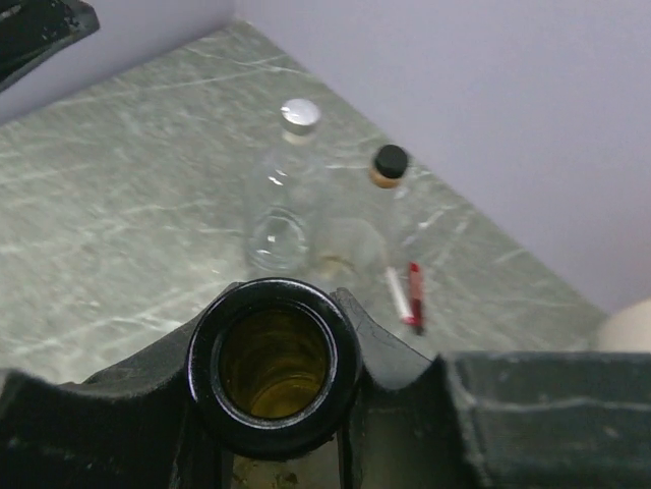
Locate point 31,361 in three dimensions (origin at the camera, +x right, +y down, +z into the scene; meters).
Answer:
(-0.316, 0.125, 0.458)

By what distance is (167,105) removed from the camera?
2.189ft

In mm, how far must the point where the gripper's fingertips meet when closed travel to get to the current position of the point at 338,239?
362

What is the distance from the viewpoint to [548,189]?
585 mm

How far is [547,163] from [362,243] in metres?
0.268

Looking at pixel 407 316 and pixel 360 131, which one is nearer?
pixel 407 316

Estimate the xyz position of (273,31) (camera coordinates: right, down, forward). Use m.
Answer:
(-0.094, -0.381, 0.780)

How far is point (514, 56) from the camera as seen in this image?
0.522 meters

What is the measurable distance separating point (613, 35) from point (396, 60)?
276mm

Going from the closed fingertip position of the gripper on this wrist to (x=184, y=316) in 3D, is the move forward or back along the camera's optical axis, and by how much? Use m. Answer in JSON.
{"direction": "forward", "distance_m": 0.363}

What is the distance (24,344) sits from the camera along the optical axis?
46.4 centimetres

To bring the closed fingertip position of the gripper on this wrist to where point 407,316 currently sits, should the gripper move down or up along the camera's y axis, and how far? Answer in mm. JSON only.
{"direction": "down", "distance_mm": 71}

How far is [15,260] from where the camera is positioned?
1.664 ft

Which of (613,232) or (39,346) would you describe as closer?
(39,346)

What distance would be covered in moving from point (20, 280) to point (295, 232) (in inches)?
12.87

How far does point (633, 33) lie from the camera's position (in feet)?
1.420

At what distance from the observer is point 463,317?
0.579 metres

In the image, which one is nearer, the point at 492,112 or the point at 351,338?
the point at 351,338

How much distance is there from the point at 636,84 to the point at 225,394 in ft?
1.749

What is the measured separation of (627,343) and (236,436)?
491mm

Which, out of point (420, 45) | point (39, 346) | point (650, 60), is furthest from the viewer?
point (420, 45)

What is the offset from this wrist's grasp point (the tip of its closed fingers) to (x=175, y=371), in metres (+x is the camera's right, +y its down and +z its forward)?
(-0.015, 0.004, -0.072)

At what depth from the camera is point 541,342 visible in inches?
22.92

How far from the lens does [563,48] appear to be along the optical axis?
0.483 metres

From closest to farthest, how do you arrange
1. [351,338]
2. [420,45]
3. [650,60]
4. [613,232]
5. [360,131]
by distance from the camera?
[351,338] < [650,60] < [613,232] < [420,45] < [360,131]

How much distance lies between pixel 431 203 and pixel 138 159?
0.428m

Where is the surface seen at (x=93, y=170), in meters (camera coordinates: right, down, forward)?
(-0.318, -0.101, 0.587)
